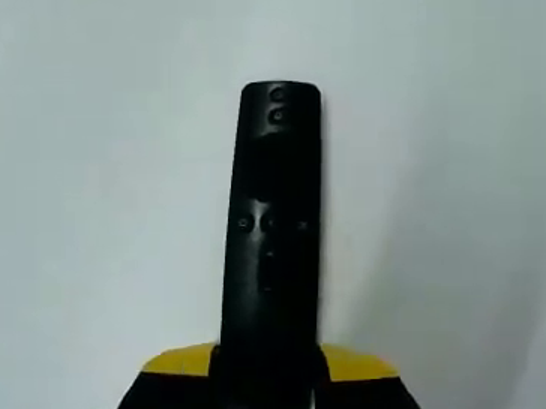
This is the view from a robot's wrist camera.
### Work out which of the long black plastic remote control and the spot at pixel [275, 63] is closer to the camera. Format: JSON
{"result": "long black plastic remote control"}

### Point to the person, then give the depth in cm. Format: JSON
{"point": null, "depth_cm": null}

